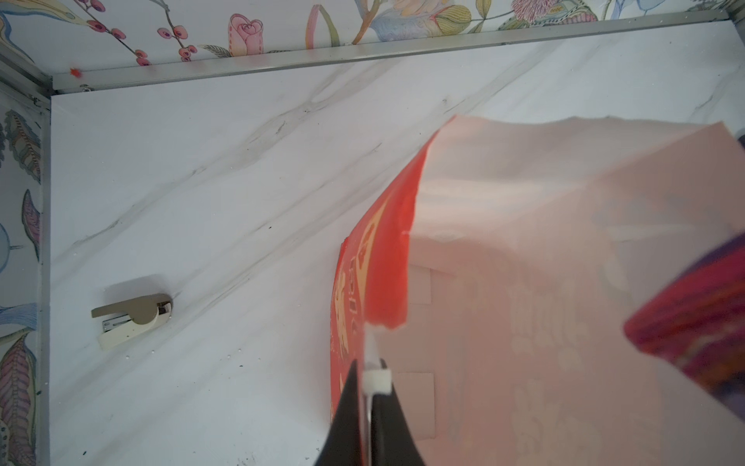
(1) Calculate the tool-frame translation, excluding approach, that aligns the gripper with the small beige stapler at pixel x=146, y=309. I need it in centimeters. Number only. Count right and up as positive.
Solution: -22.5, -10.1
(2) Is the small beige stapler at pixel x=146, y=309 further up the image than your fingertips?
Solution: yes
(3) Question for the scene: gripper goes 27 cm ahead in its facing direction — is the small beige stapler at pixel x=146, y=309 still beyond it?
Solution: no
